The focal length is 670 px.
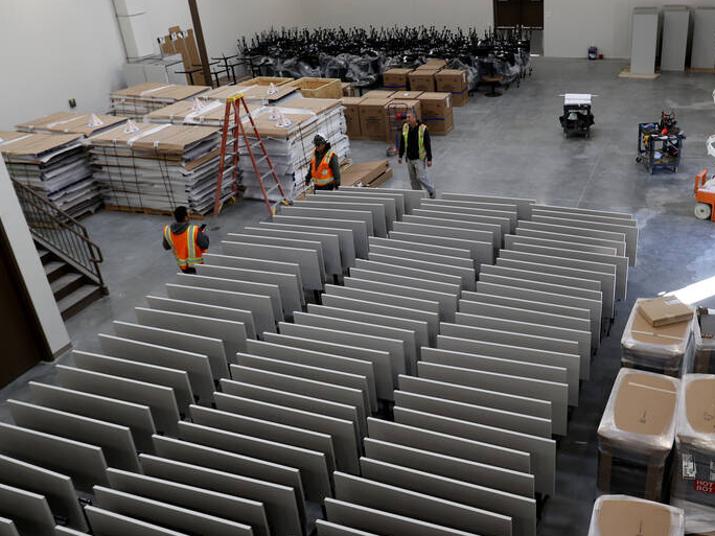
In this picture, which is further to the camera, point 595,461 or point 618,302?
point 618,302

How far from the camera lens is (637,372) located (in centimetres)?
543

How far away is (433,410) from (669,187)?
8.15 m

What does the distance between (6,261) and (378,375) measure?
4686 millimetres

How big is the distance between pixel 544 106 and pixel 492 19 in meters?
7.12

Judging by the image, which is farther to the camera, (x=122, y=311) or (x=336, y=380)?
(x=122, y=311)

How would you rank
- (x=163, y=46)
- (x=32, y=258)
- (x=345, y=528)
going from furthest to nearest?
(x=163, y=46)
(x=32, y=258)
(x=345, y=528)

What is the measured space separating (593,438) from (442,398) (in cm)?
174

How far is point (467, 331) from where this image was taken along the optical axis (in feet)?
19.9

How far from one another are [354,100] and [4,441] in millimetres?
11492

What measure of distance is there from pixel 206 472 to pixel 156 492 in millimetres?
357

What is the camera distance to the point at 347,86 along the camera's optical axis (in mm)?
18350

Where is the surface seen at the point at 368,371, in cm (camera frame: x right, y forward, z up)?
(11, 577, -88)

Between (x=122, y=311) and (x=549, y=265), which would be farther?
(x=122, y=311)

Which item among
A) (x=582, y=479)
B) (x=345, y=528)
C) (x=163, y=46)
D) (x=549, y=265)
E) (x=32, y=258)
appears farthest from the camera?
(x=163, y=46)

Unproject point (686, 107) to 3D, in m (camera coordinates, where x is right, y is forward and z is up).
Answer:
(8.09, 15.49, 3.98)

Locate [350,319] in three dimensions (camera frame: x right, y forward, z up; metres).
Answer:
(-0.04, 6.57, -0.49)

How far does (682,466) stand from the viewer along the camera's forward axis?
15.8ft

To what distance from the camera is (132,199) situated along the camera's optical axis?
42.7 ft

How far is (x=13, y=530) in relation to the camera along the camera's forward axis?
15.9 ft

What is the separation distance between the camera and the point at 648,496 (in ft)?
16.6

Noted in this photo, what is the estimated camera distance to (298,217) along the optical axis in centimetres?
887

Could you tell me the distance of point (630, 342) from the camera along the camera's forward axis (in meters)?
5.74
